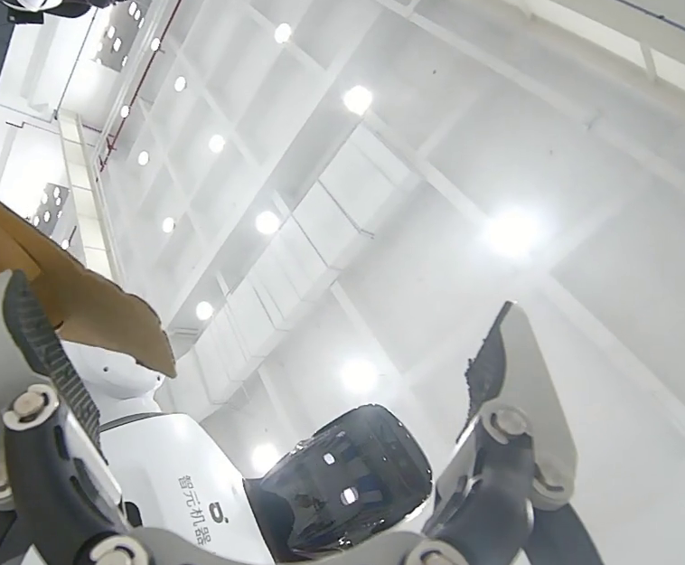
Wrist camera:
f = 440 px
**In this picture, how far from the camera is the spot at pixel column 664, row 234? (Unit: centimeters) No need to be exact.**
Maybe 333cm.

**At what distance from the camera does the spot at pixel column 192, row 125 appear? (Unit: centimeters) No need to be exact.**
The camera is 645cm from the spot at pixel column 192, row 125.

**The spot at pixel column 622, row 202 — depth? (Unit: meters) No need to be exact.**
Around 3.51m.

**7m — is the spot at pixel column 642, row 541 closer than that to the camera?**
Yes

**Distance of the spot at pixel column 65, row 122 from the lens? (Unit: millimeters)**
6956mm or so.

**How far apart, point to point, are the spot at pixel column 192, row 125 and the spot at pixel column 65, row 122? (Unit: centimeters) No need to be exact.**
264cm

